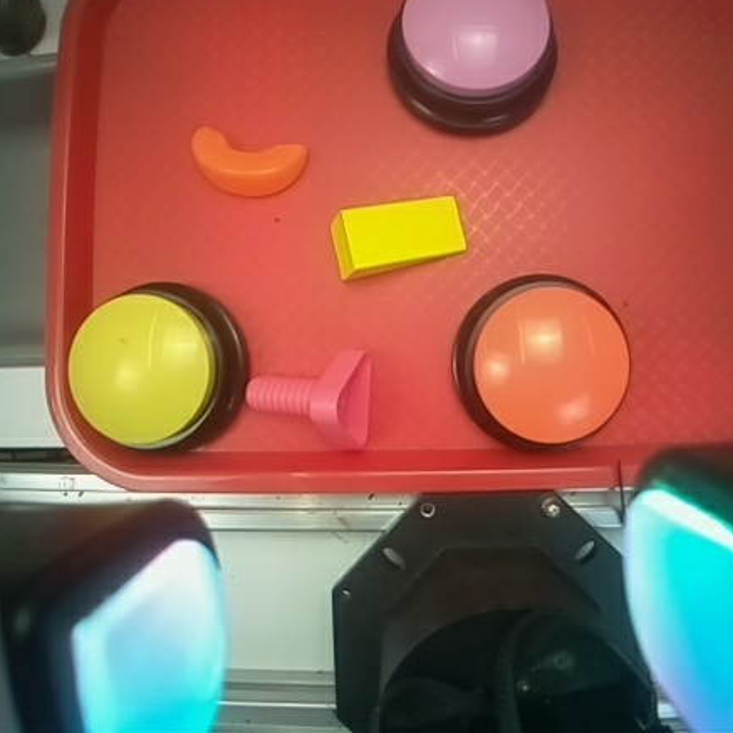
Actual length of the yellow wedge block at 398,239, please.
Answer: 6 centimeters
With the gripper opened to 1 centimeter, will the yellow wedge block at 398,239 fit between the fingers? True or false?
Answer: False
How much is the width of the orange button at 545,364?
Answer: 8 centimeters
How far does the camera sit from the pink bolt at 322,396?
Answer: 25 centimeters
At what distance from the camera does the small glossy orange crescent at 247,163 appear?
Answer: 27 centimeters
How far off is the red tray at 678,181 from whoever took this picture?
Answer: 29 centimeters
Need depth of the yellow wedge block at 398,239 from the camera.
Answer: 27 centimeters
